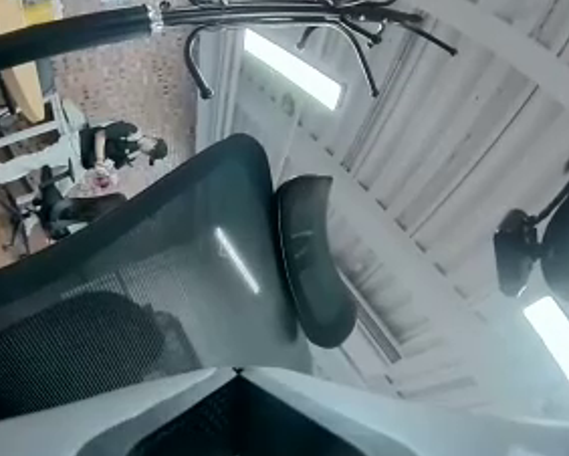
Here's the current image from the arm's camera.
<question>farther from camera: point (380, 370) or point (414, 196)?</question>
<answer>Point (380, 370)</answer>
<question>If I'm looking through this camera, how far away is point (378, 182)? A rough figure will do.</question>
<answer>2.5 m</answer>
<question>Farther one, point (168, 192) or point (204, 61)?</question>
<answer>Point (204, 61)</answer>
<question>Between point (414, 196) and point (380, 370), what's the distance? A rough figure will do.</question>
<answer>1.6 m</answer>
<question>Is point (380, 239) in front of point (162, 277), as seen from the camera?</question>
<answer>Nope</answer>
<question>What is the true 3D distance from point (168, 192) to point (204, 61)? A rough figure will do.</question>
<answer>3.1 m</answer>
